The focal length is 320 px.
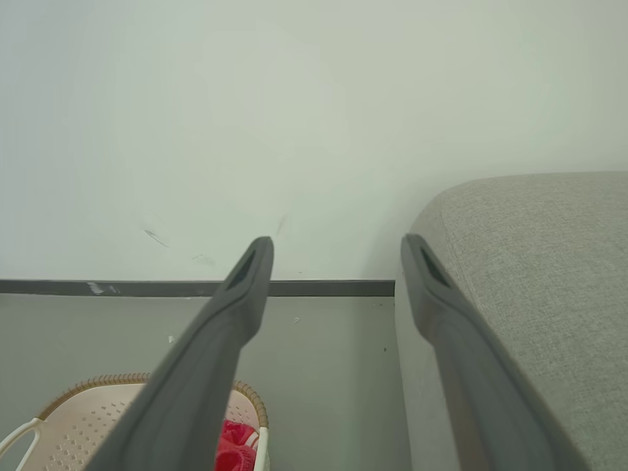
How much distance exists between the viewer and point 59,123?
494 mm

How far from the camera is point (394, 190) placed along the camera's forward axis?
503mm

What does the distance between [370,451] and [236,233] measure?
0.403 m

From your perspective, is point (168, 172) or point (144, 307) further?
point (144, 307)

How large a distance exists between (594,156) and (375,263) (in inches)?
14.23

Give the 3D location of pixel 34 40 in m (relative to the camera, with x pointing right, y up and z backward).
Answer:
(-0.369, 0.258, -0.419)

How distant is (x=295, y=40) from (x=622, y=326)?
407mm

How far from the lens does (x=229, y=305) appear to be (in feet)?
0.267

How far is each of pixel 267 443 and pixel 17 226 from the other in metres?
0.671

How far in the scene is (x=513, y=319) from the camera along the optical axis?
21.3 cm

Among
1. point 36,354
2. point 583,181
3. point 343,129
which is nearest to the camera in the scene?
point 583,181

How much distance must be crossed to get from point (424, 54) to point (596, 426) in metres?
0.384

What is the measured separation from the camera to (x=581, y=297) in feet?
0.668

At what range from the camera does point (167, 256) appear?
25.70 inches

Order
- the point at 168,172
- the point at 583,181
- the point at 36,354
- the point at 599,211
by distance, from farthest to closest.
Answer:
the point at 36,354 > the point at 168,172 > the point at 583,181 > the point at 599,211

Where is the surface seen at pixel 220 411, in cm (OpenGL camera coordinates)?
(-2.0, -3.9, -7.2)

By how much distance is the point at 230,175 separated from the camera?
1.700ft

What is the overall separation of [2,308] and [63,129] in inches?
20.64

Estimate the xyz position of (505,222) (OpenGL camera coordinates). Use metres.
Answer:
(0.169, 0.011, -0.280)

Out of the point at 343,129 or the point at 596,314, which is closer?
the point at 596,314

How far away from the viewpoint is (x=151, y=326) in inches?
26.18

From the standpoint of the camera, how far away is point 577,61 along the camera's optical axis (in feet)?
1.187

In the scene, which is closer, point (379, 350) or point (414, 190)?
point (414, 190)
